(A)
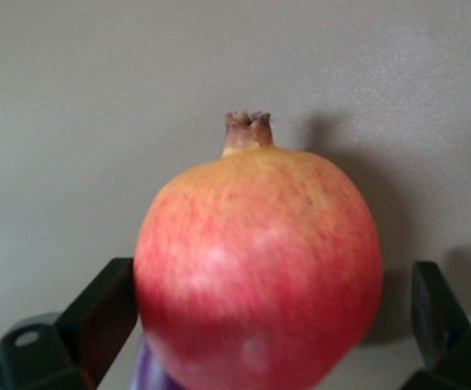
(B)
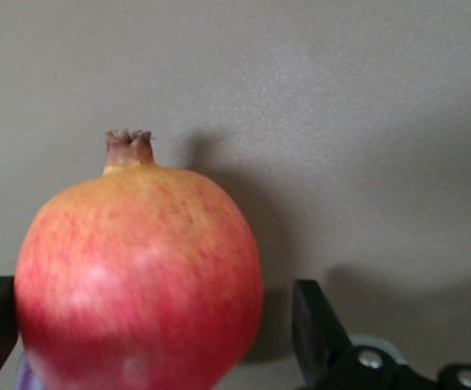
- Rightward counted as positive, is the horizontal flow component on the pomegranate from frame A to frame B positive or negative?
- negative
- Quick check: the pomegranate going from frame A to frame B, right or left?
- left
